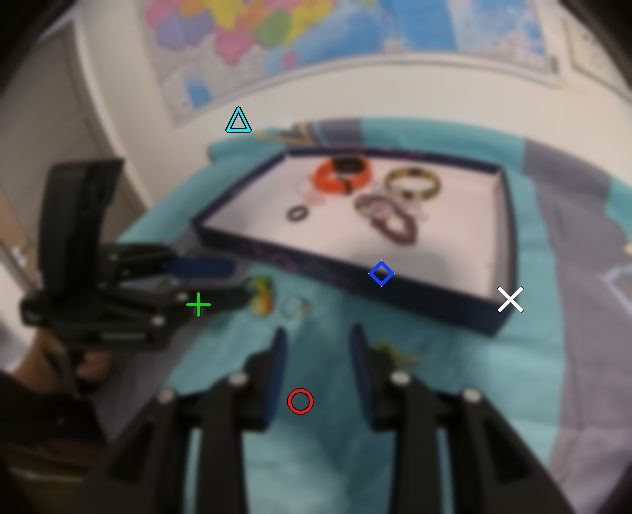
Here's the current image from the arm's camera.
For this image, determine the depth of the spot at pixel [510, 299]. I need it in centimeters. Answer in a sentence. Looking through the camera, the spot at pixel [510, 299] is about 10.1 cm away.
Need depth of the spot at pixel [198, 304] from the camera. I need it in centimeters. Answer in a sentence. The camera sees the spot at pixel [198, 304] at a depth of 13.9 cm.
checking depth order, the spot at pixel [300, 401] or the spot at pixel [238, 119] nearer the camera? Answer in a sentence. Checking the spot at pixel [300, 401] against the spot at pixel [238, 119], the one with less depth is the spot at pixel [300, 401].
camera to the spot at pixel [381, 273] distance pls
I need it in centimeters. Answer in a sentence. The spot at pixel [381, 273] is at a depth of 13.2 cm.
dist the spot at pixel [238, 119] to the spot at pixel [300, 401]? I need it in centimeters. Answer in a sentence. Taking depth into account, the spot at pixel [238, 119] and the spot at pixel [300, 401] are 57.2 cm apart.
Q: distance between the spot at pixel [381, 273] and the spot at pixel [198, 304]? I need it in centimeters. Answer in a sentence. The distance from the spot at pixel [381, 273] to the spot at pixel [198, 304] is 11.3 cm.
